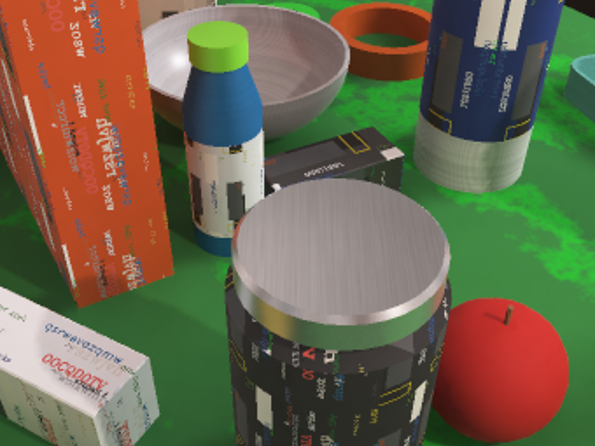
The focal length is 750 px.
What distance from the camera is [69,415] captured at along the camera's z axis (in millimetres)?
314

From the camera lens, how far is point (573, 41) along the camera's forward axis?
666 mm

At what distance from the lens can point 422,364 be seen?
236 millimetres

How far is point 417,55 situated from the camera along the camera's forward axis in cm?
59.4

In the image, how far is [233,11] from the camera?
0.584 metres

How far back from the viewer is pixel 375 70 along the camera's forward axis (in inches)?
23.64

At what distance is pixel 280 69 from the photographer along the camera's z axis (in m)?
0.587

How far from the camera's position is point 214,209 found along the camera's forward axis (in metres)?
0.418

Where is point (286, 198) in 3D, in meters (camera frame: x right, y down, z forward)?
(-0.004, -0.008, 0.255)

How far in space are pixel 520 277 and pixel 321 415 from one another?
230 mm

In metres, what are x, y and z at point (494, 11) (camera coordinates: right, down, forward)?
(0.109, -0.117, 0.412)

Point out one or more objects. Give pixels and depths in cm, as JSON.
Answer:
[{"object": "jar", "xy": [333, 359], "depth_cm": 22.3}, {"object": "bottle", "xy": [221, 133], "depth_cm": 38.6}]
